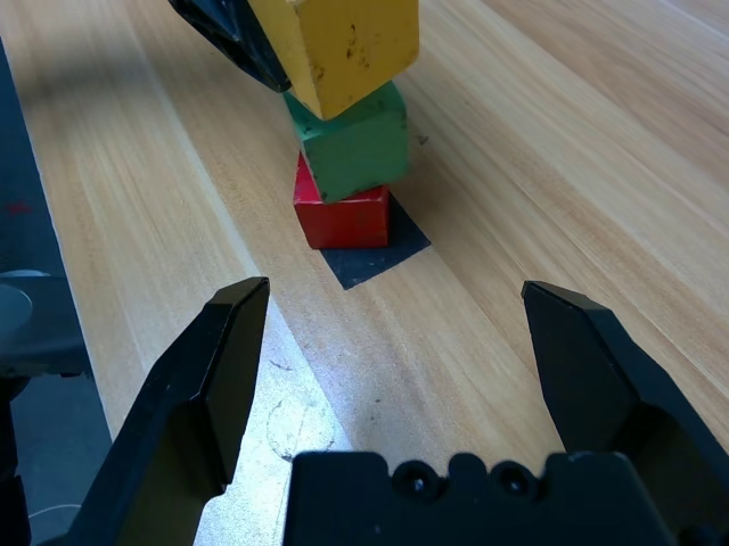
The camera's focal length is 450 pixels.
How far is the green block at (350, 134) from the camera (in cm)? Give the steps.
Actual size ~ 4.1 cm
Edge pixels: (303, 150), (406, 116)
Size in the image = sqrt((406 - 303)**2 + (150 - 116)**2) = 108 px
Depth = focal length * actual size / size in the image = 450 * 4.1 / 108 = 17.1 cm
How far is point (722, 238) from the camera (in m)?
0.199
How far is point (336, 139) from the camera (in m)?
0.168
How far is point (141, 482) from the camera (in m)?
0.064
